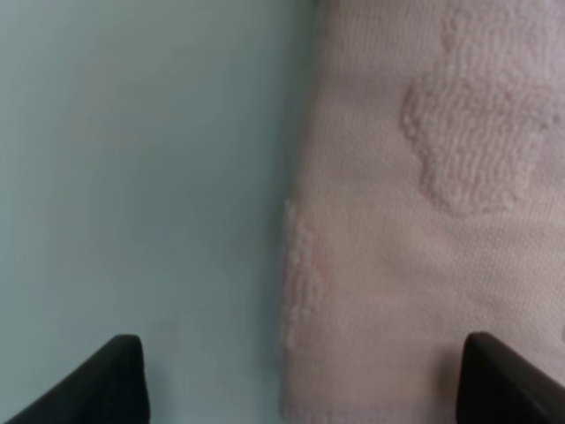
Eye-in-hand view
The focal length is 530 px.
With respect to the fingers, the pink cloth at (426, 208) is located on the right.
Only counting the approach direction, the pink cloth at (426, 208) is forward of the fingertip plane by 0.5 centimetres.
